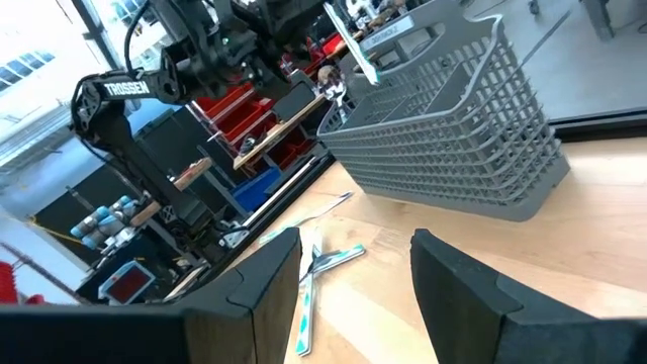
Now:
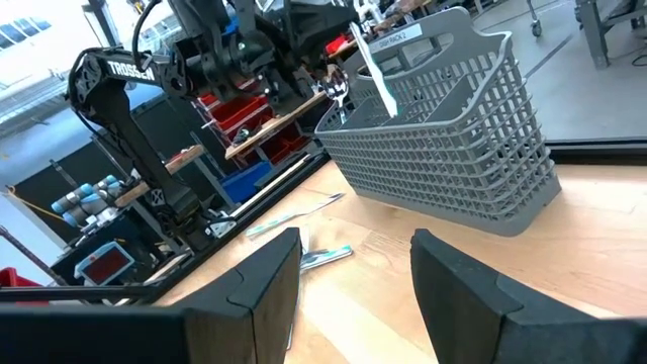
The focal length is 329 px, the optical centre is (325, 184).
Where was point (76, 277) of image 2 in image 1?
[100, 298]
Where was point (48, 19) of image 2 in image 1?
[51, 51]
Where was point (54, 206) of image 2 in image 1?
[73, 231]
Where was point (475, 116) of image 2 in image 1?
[474, 103]
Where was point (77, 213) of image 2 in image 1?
[96, 236]
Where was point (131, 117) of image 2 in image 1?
[135, 139]
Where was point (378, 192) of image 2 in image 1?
[386, 188]
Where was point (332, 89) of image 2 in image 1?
[329, 90]
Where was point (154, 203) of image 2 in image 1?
[166, 220]
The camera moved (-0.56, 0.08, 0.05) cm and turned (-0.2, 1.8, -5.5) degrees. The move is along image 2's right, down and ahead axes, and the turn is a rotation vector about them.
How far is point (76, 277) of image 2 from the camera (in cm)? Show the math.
In image 1: (100, 298)
Lens distortion: small
Corrected for the turn = (100, 298) rotated by (0.2, -1.8, 5.5) degrees = (75, 276)
Parallax in x = 75 - 76 = -1 px, too small to triangulate
Depth by eye ≈ 225.5 cm
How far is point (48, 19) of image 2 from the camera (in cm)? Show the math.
In image 1: (51, 51)
Lens distortion: small
Corrected for the turn = (51, 51) rotated by (0.2, -1.8, 5.5) degrees = (47, 19)
Parallax in x = 47 - 48 = -1 px, too small to triangulate
Depth by eye ≈ 328.9 cm
